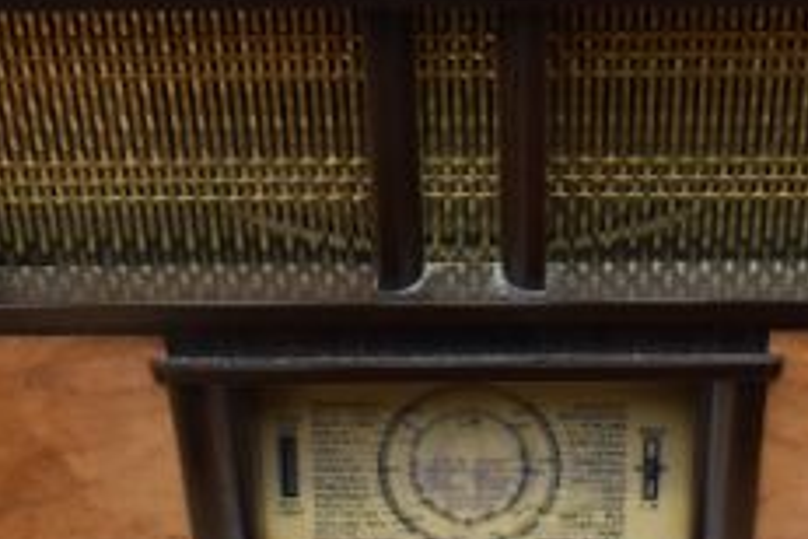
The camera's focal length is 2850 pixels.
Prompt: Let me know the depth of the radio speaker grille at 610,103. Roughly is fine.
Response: 96 centimetres

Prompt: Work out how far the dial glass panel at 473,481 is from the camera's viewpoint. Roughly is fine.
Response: 106 centimetres

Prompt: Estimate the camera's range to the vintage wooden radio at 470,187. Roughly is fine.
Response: 98 centimetres

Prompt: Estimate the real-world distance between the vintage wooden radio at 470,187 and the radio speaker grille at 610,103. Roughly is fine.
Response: 6 centimetres

